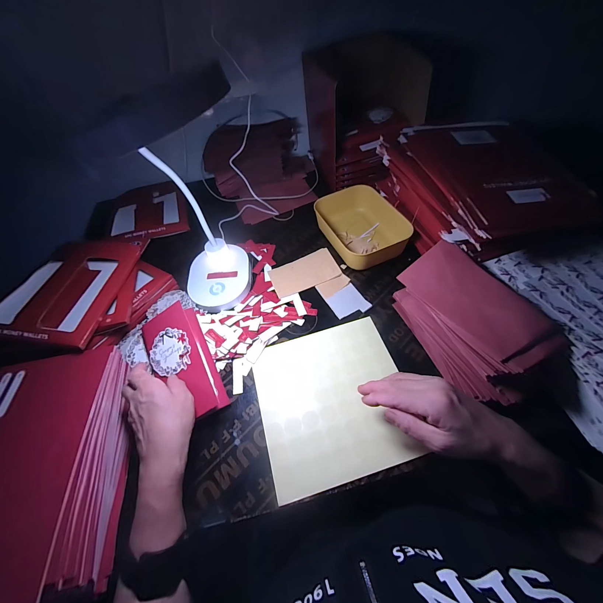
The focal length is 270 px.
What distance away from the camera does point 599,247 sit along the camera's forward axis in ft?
1.368

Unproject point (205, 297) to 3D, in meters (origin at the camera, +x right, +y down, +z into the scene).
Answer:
(-0.179, -0.008, 0.505)

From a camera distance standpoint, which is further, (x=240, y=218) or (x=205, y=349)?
(x=240, y=218)

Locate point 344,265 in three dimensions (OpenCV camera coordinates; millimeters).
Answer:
(86, -72, 538)

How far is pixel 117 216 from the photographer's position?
68.9cm

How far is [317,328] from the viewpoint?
0.471 meters

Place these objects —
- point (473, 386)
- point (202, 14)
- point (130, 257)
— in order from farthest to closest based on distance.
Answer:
point (202, 14) → point (130, 257) → point (473, 386)

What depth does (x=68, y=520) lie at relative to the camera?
29.1 cm

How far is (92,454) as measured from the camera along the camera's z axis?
33.2 cm

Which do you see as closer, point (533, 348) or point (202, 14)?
point (533, 348)

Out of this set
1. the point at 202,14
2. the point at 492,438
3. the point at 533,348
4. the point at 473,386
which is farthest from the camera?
the point at 202,14

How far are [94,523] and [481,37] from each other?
45.08 inches

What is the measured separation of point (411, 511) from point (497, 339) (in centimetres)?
22.1

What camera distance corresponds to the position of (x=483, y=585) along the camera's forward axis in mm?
213

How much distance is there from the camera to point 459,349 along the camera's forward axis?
1.205 ft

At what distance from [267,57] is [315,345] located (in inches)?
27.26

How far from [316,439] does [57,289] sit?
0.485 meters

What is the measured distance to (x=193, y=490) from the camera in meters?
0.348

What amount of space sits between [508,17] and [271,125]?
0.544 meters

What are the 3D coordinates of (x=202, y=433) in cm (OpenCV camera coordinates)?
(-14.0, 18.7, 38.6)

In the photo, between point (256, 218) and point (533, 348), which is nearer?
point (533, 348)

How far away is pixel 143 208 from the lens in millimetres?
714

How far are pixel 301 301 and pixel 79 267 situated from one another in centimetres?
40.2
